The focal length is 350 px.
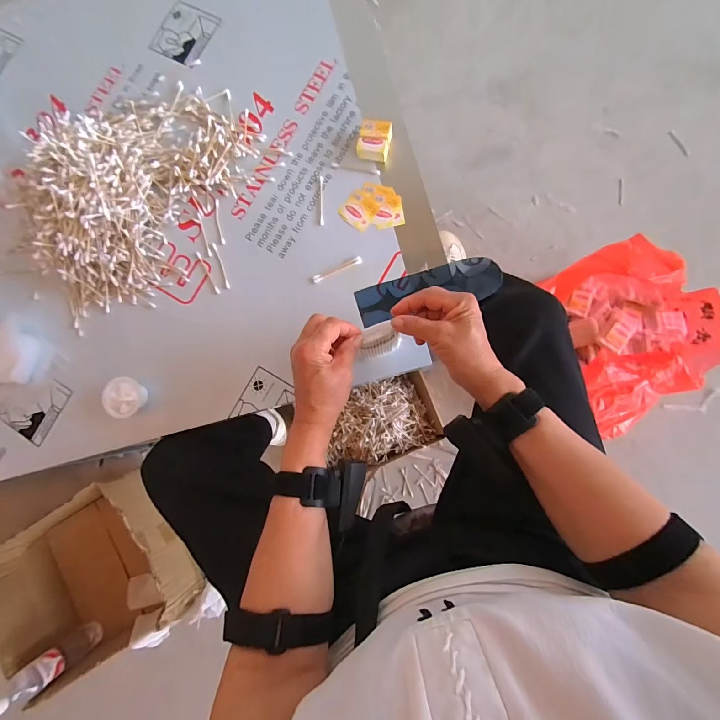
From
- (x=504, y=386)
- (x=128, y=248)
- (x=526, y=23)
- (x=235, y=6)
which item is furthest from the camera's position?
(x=526, y=23)

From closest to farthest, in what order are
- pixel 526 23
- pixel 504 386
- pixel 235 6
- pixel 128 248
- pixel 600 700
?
1. pixel 600 700
2. pixel 504 386
3. pixel 128 248
4. pixel 235 6
5. pixel 526 23

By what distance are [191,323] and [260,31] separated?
466 millimetres

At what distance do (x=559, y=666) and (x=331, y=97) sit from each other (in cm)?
64.9

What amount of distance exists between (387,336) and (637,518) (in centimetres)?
26.7

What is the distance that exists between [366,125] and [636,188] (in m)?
0.829

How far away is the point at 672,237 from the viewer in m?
0.895

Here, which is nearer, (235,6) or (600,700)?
(600,700)

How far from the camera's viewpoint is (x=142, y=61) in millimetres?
547

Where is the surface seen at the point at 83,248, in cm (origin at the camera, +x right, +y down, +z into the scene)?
(-36.8, -14.8, 46.4)

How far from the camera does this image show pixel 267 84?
20.76 inches

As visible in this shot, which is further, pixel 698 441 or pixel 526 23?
pixel 526 23

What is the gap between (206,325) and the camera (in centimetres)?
50.7

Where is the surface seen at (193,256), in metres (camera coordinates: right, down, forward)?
(-0.242, -0.151, 0.508)

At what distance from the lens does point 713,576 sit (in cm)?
23.0

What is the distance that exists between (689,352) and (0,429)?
120.3 centimetres

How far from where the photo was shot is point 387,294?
475mm

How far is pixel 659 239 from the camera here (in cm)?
90.1

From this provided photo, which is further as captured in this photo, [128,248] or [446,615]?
[128,248]

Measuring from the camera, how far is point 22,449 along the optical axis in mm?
502

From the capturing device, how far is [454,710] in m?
0.166

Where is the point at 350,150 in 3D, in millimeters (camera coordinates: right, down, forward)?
(-14, -300, 498)

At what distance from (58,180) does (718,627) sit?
0.770 meters
